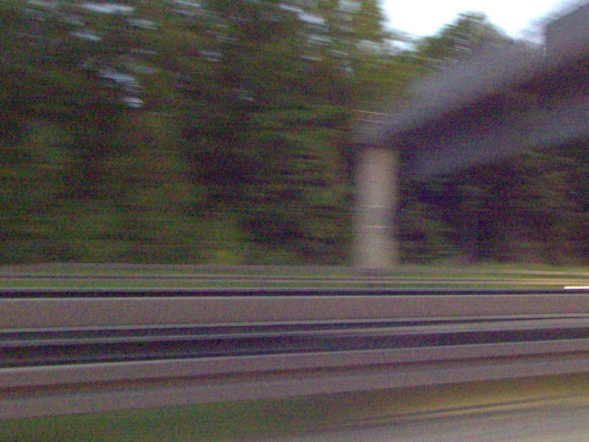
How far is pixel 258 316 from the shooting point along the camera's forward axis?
16.7 ft

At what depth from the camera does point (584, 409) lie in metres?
6.05

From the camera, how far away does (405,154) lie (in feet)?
172

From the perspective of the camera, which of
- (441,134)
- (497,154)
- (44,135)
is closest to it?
(497,154)

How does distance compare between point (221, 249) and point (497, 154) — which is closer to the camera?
point (497, 154)

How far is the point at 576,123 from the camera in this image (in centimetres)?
1957

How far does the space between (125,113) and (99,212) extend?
697cm

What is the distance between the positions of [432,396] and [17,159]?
36995mm

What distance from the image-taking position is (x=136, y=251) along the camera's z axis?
3677 cm

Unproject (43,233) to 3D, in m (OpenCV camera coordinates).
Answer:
(-12.31, 0.70, 35.79)

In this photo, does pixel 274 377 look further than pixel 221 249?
No

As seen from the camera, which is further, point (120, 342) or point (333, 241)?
point (333, 241)

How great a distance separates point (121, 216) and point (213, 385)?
3355 centimetres

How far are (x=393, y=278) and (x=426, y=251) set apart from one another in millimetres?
13775

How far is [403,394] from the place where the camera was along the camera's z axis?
19.1ft

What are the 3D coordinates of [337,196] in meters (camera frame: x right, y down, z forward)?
(2.80, -1.50, 41.61)

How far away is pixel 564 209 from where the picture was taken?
167 ft

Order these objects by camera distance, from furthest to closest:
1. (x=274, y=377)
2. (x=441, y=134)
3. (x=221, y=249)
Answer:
(x=221, y=249), (x=441, y=134), (x=274, y=377)

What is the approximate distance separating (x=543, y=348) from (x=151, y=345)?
3.78 meters

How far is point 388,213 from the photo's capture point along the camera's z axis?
31727 mm

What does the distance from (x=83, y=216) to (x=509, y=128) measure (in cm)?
2499

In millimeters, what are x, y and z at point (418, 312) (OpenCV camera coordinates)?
(1079, 763, 5530)

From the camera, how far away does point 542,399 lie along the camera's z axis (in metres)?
6.26
